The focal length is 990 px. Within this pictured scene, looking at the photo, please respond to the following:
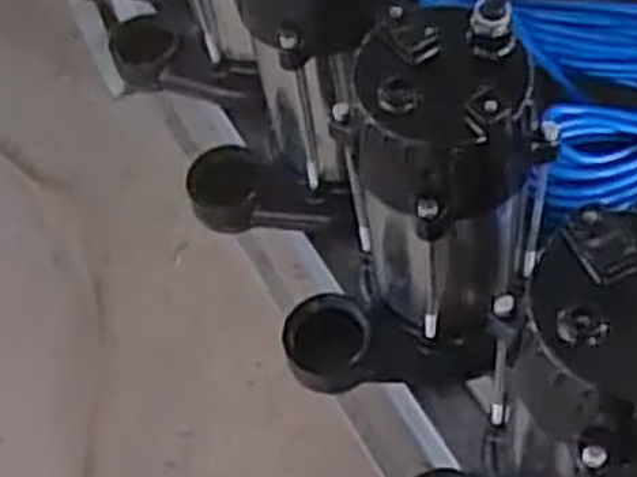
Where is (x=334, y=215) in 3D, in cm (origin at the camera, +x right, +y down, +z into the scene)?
(1.1, -1.6, 67.1)

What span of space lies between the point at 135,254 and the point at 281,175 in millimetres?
1012

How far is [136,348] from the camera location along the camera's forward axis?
5.215ft

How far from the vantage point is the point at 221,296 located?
1605 mm

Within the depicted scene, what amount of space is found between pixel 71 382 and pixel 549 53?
3.774ft

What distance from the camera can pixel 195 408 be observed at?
1.532 metres

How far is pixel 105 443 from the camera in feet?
4.924

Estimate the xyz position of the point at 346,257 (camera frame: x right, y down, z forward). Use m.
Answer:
(0.019, 0.013, 0.677)

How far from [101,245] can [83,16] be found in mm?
453

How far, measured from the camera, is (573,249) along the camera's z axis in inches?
15.60

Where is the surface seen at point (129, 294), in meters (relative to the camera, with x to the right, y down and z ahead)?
(-0.307, 0.090, 1.637)

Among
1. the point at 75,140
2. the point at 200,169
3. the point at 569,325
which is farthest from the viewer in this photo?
the point at 75,140

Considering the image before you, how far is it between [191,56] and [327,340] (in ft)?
0.860

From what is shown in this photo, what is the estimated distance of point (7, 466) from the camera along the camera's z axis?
1475 mm

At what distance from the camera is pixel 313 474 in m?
1.473

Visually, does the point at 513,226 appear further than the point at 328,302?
No

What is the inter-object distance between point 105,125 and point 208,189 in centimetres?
134.6

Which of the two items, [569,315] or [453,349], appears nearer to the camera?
[569,315]

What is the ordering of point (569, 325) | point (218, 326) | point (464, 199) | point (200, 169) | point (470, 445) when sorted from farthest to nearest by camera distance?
point (218, 326)
point (200, 169)
point (470, 445)
point (464, 199)
point (569, 325)

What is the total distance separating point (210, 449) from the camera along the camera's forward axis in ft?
4.931

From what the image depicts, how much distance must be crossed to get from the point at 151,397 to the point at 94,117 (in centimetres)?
66.9

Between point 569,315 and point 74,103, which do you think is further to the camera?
point 74,103

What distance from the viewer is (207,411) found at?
5.028ft
